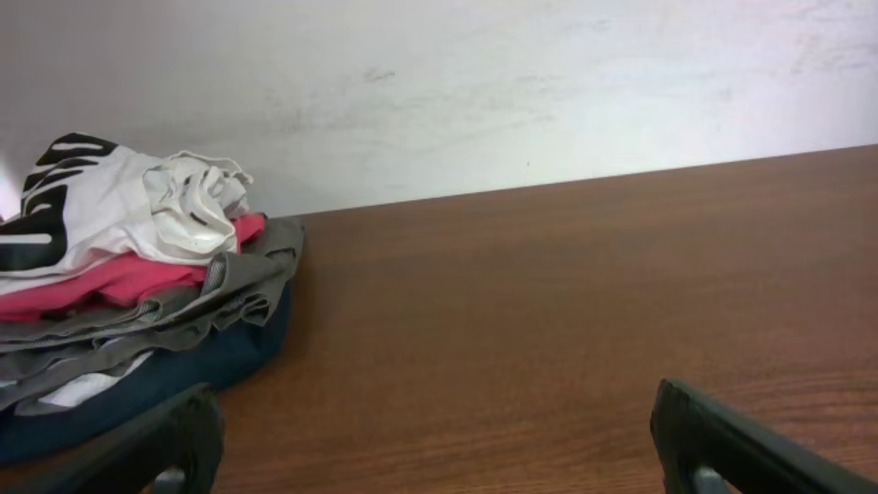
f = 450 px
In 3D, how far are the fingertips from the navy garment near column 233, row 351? ~277 mm
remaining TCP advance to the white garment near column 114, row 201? ~266 mm
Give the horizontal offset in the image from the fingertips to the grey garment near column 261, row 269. left by 143 mm
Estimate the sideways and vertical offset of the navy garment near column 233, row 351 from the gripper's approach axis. left by 151 mm, down by 139 mm
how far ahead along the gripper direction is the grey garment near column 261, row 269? ~241 mm
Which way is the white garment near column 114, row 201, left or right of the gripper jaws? left
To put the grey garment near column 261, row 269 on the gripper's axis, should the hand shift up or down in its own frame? down
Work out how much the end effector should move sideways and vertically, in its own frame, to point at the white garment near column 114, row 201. left by 263 mm, down by 51 mm
